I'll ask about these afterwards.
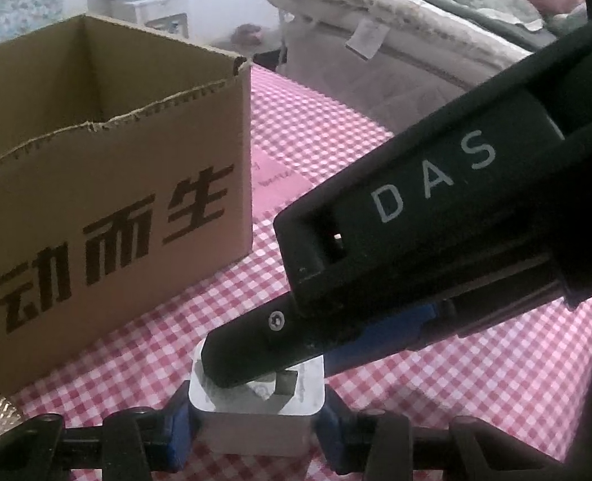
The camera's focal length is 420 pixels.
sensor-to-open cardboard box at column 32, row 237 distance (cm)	12.6
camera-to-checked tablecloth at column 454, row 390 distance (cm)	17.4
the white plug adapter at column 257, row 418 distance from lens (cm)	11.2
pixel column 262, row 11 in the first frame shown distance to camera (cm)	189.8
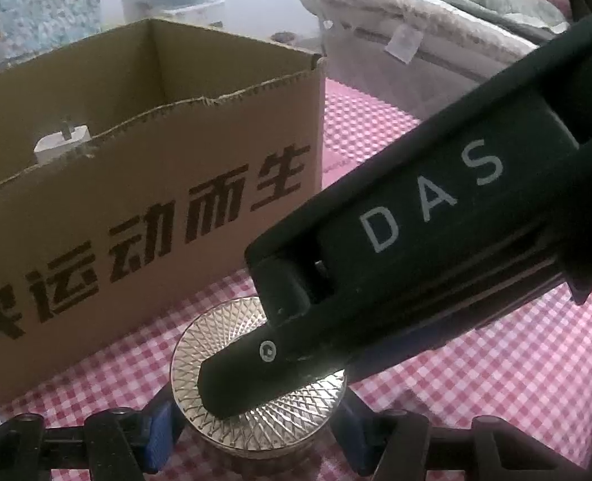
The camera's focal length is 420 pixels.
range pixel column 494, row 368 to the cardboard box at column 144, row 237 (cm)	17.4
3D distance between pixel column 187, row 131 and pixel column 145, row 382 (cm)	11.5
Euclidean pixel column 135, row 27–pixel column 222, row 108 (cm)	21.1
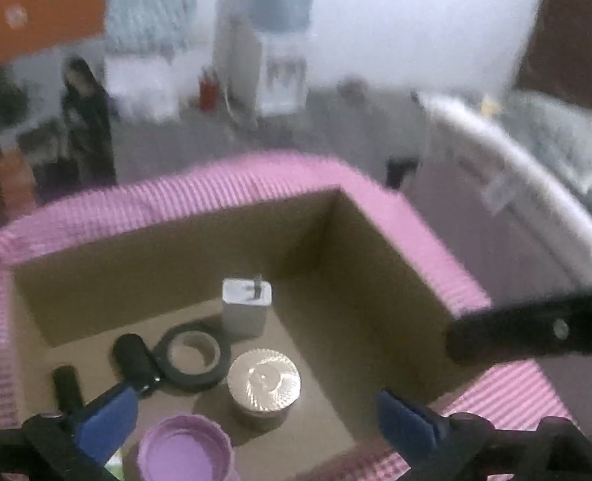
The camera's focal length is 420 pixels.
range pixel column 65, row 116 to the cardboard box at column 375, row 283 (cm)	92.1
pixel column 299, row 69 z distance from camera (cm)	166.6
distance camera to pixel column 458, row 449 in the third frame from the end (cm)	7.8
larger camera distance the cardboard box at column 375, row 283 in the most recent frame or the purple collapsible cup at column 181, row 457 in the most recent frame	cardboard box
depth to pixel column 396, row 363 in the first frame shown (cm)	18.2
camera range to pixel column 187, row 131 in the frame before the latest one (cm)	16.1
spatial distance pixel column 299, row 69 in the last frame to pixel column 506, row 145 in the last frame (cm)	119.5
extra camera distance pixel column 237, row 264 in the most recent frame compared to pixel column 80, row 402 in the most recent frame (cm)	10.3
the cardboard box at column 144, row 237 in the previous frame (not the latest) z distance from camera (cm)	17.5
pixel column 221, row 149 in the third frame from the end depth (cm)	16.9
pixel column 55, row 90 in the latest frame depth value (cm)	86.6
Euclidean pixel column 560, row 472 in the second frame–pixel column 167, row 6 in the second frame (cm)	176.5
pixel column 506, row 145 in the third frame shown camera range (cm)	65.3
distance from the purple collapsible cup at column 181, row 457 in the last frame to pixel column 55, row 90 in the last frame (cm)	93.5
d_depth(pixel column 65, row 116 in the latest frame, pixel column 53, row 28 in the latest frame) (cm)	16.8
